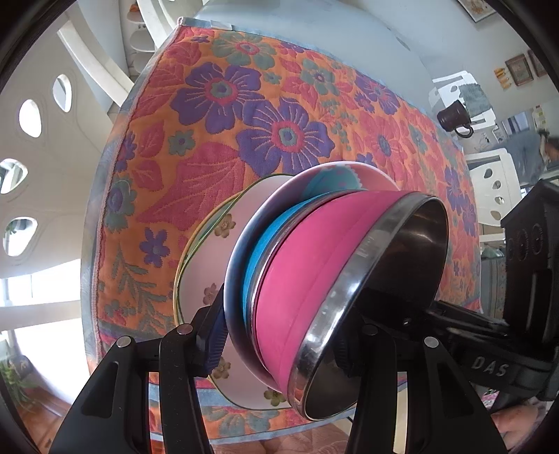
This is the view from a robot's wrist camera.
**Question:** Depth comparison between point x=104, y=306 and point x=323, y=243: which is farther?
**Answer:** Point x=104, y=306

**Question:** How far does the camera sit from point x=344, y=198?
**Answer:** 9.1 cm

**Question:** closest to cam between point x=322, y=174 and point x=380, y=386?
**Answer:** Point x=380, y=386

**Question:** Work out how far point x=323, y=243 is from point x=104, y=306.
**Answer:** 21.0 cm

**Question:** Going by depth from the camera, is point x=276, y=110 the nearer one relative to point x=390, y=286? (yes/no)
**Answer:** No

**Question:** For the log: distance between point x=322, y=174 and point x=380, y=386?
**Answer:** 10.8 cm

